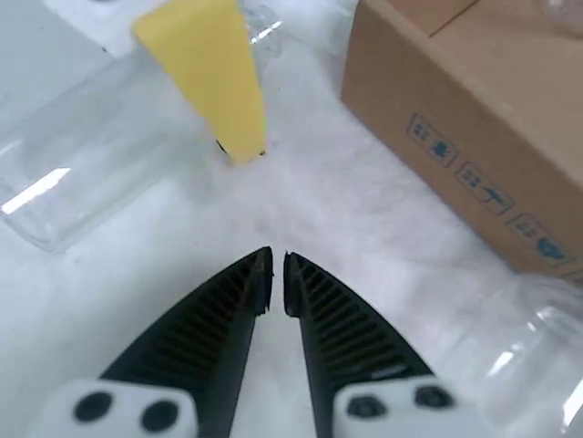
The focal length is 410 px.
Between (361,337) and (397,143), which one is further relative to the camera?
(397,143)

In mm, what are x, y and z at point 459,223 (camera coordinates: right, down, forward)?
(63, 2, 161)

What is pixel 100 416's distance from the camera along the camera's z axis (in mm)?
71

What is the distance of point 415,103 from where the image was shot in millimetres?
136

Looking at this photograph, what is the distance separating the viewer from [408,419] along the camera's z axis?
7.2 cm

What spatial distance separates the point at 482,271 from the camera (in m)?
0.15

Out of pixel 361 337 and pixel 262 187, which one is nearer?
pixel 361 337

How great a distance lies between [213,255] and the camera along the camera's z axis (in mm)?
154

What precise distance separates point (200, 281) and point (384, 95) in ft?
0.31

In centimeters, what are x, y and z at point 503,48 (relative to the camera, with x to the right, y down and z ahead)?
(9.8, -8.2, 19.8)

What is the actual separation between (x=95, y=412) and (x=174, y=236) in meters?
0.09

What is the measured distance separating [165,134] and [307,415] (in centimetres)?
12.1

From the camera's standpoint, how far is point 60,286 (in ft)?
0.49

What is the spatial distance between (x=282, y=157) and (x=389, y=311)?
0.240ft

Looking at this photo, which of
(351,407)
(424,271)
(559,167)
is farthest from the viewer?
(424,271)

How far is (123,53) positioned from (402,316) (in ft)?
0.53

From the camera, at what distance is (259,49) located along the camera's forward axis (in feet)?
0.61

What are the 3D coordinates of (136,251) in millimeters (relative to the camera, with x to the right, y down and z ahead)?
(-61, 12, 154)

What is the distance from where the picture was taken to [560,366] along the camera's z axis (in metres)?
0.14

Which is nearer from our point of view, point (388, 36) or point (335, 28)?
point (388, 36)

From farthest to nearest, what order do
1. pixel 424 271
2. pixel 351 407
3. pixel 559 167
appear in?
pixel 424 271 → pixel 559 167 → pixel 351 407

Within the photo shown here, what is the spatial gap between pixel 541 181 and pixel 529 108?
0.09 m

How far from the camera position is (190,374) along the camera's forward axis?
85 mm
